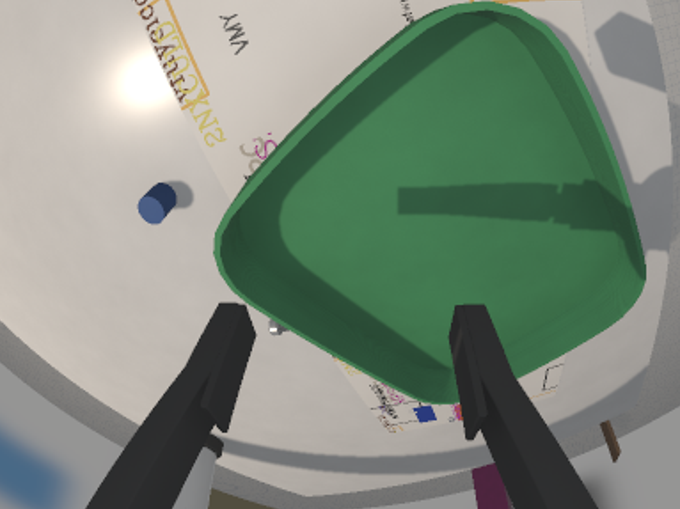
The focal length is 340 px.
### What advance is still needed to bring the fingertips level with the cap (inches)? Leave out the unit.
2.7

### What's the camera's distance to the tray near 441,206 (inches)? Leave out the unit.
7.0

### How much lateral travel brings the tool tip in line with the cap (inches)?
4.4 to the left

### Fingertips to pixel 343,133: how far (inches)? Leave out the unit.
3.7

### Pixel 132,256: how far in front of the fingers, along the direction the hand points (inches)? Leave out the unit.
3.4

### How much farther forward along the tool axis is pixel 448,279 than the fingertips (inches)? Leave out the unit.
3.5

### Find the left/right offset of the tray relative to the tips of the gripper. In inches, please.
1.7 to the right

